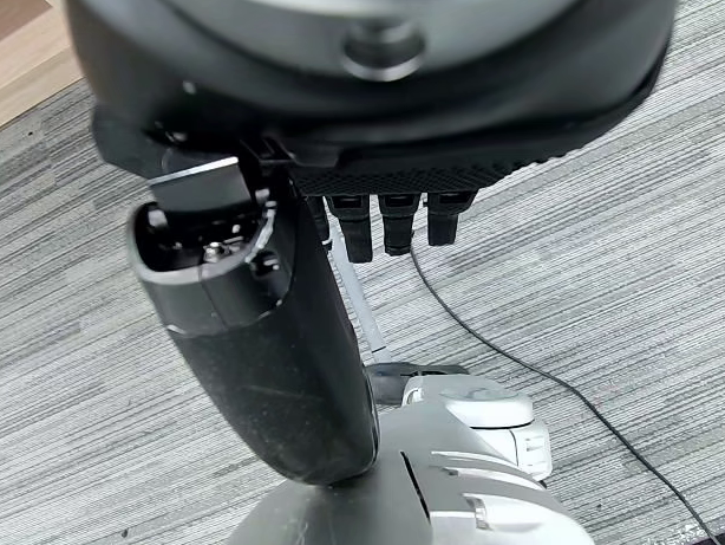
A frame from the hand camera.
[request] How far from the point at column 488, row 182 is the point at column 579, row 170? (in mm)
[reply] About 621 millimetres
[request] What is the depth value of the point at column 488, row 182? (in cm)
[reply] About 8.3 centimetres
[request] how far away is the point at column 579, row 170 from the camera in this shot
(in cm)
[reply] About 59.2 centimetres
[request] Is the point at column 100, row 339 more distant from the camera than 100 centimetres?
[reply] No
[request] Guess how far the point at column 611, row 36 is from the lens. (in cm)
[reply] About 4.8 centimetres
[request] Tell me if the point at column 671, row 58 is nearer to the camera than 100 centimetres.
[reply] Yes
